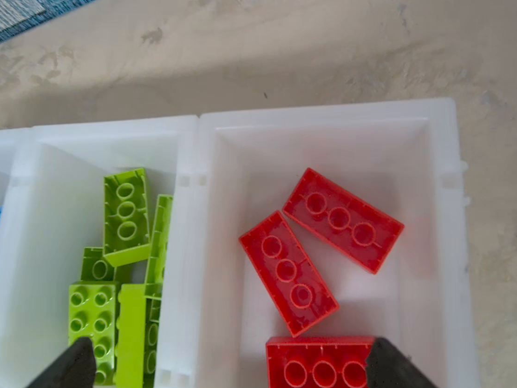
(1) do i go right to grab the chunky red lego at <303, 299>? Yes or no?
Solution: Yes.
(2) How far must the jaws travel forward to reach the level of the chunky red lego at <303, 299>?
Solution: 7.6 centimeters.
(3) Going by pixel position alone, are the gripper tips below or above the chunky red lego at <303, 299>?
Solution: Below.
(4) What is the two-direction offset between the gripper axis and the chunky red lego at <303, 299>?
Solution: Right: 4.4 centimeters, down: 5.3 centimeters.
